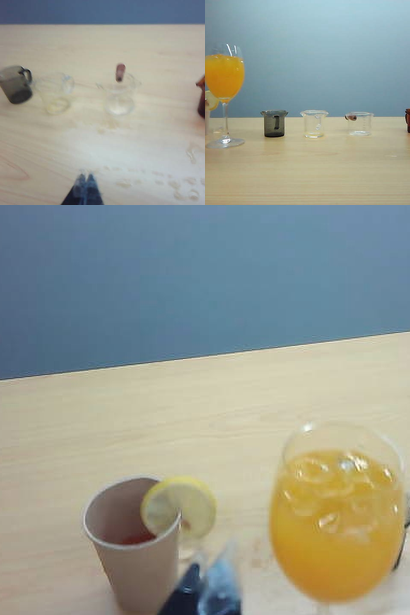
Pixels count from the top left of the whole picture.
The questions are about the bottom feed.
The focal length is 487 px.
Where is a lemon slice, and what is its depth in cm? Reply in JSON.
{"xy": [179, 506], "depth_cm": 37.4}
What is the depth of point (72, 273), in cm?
172.9
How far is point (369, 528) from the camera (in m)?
0.267
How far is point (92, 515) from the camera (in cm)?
38.3
